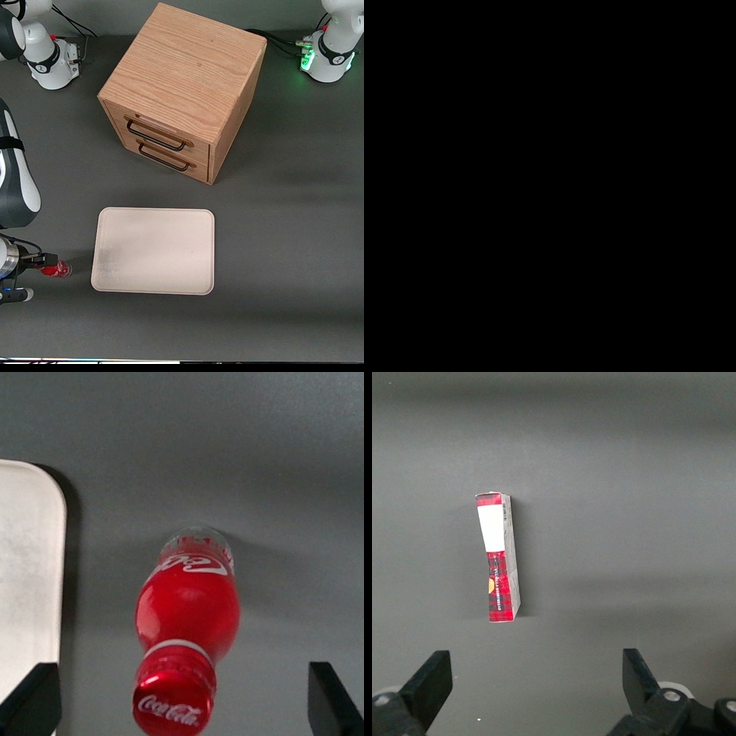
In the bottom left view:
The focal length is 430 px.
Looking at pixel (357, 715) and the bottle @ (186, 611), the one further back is the bottle @ (186, 611).
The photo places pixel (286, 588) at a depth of 31.4 centimetres.
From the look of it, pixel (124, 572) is 31.6 centimetres from the camera.
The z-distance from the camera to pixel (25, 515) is 30.8 centimetres.
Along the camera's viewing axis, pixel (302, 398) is 28.3 centimetres out.
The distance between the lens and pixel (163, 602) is 17.9 centimetres.
